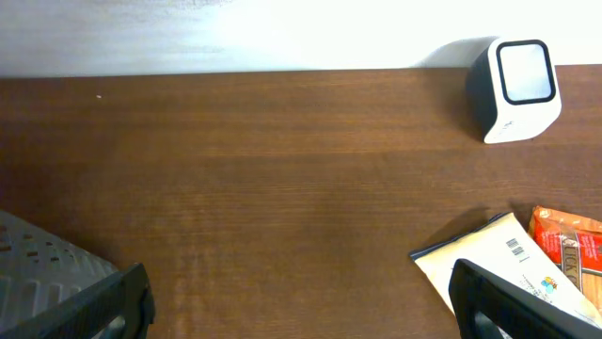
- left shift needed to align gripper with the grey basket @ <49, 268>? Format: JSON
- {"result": true}
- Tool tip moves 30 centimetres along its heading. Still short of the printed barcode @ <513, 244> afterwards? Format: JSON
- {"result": false}
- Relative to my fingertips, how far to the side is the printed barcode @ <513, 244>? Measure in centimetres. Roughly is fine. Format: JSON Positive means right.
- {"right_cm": 24}
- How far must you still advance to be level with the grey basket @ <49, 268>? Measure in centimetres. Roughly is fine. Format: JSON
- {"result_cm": 9}
